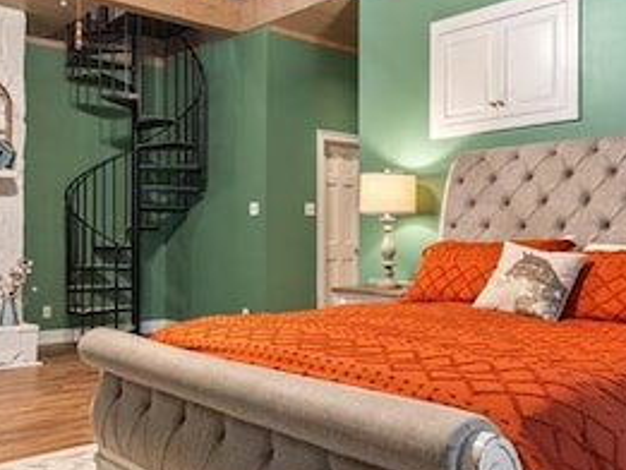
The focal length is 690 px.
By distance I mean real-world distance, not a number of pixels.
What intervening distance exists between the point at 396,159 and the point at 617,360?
125 inches

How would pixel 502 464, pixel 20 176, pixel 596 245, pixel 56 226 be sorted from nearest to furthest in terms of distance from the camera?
pixel 502 464, pixel 596 245, pixel 20 176, pixel 56 226

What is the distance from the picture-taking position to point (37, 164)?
21.5 feet

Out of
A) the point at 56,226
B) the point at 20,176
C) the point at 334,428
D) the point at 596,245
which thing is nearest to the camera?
the point at 334,428

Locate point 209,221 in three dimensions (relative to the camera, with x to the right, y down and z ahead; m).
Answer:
(-1.00, -0.12, 6.72)

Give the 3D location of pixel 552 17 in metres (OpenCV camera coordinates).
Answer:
(1.37, -1.23, 3.91)

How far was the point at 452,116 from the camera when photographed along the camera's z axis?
4.47 m

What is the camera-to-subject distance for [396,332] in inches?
96.7

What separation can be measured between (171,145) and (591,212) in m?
4.19

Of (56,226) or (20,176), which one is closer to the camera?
(20,176)

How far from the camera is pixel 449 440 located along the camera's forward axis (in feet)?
4.17

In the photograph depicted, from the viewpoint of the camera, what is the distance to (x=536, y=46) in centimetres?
400

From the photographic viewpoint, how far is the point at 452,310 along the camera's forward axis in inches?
122

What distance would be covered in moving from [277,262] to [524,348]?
4187 millimetres

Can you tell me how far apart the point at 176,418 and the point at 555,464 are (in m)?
1.32

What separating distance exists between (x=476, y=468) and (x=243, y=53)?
554cm

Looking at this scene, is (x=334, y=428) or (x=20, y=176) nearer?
(x=334, y=428)

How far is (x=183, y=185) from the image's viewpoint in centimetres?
681

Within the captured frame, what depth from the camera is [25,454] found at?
3256 millimetres

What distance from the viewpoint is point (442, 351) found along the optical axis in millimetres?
2028

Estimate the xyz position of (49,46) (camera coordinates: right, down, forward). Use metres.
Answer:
(-2.50, -1.78, 6.60)

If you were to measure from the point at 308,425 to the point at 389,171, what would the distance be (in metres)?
3.49
